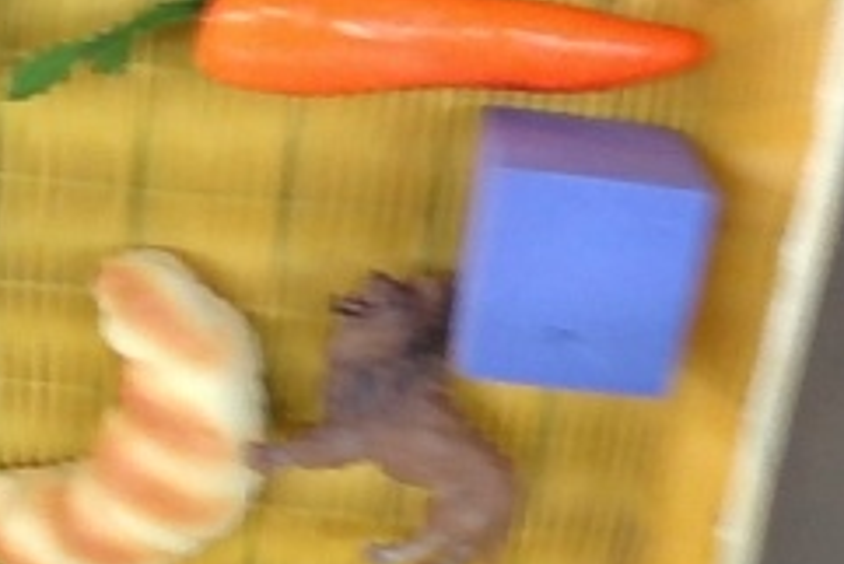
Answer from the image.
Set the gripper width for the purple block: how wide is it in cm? around 6.4 cm
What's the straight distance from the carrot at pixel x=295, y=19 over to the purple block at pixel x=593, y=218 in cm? around 9.6 cm
